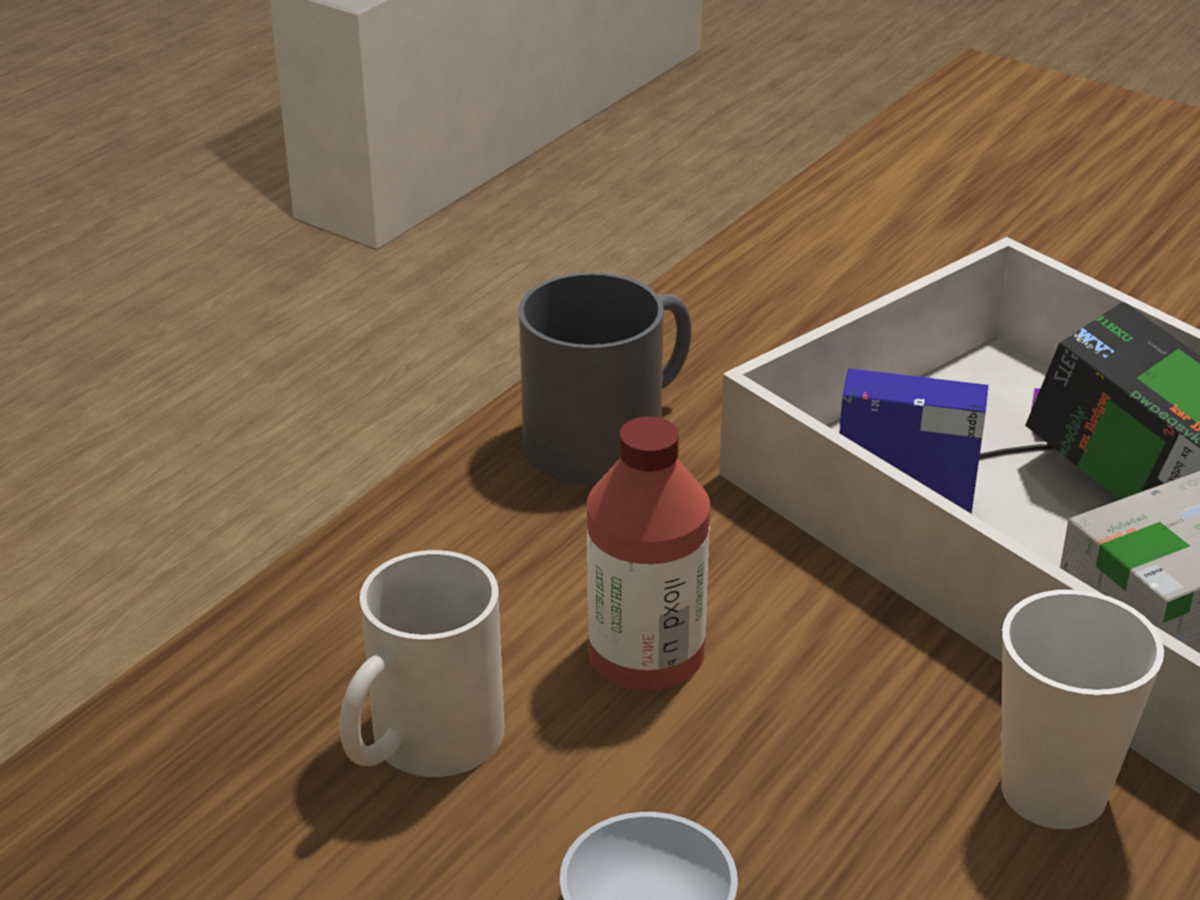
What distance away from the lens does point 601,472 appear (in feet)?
3.831

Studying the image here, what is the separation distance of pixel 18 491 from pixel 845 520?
4.919ft

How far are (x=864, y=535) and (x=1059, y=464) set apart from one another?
169mm

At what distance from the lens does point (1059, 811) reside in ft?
3.049

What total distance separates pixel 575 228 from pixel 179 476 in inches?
31.40

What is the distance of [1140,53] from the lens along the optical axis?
11.102ft

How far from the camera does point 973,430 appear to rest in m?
1.098

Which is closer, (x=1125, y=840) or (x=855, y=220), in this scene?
(x=1125, y=840)

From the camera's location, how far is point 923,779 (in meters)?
0.966

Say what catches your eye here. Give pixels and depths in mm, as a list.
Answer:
- mug (592,379): 1128 mm

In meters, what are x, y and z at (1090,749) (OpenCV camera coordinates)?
(0.233, 0.142, 0.897)

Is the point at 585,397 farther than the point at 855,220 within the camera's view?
No

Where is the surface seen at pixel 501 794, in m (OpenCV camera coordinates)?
(-0.050, 0.175, 0.959)

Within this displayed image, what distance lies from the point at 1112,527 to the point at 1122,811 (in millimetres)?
153

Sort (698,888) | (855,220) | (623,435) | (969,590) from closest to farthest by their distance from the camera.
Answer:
(698,888) → (623,435) → (969,590) → (855,220)

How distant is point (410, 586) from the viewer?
97.7 cm

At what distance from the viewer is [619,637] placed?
1004 millimetres

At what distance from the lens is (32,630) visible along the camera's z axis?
6.944ft
